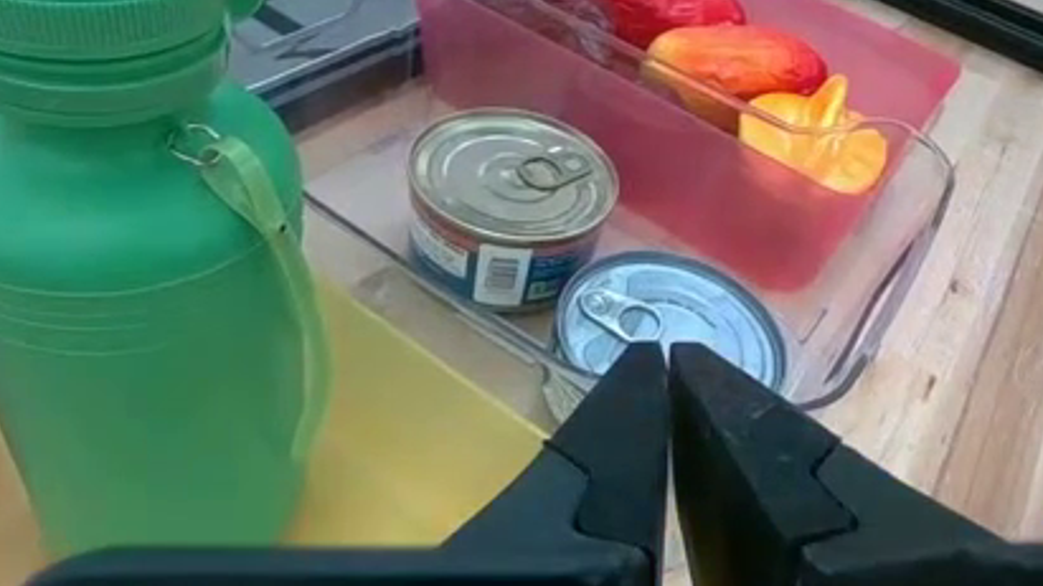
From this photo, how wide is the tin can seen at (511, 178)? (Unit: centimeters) Somewhere near 8.1 cm.
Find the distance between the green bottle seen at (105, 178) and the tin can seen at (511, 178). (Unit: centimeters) 19.5 cm
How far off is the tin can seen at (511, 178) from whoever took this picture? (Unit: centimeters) 33.8 cm or so.
